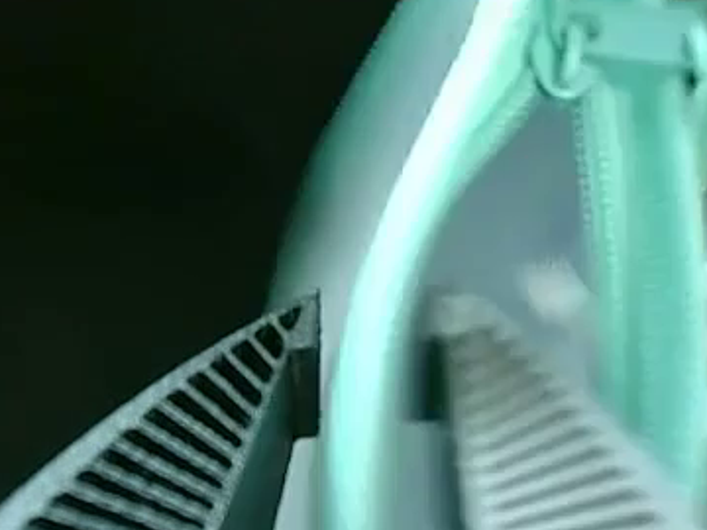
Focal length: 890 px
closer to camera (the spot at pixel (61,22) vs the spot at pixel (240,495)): the spot at pixel (240,495)
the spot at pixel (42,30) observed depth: 33.6 centimeters
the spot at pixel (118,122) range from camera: 32.2 centimeters
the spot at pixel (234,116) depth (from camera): 31.7 centimeters
